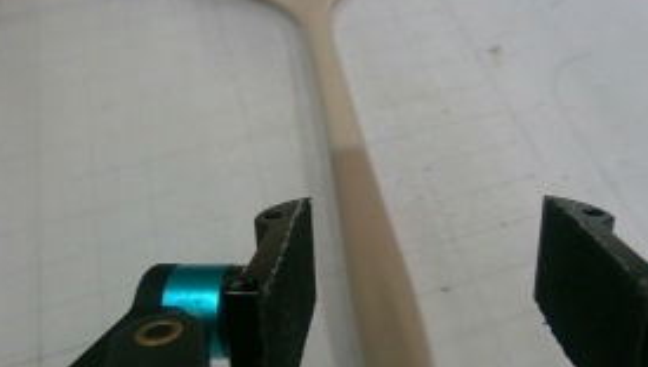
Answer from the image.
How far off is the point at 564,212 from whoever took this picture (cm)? 9.6 cm
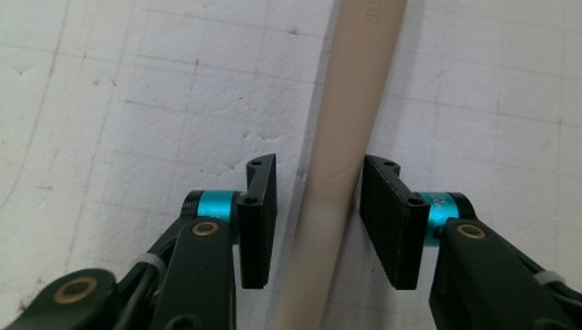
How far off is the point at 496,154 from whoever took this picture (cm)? 11.4 cm
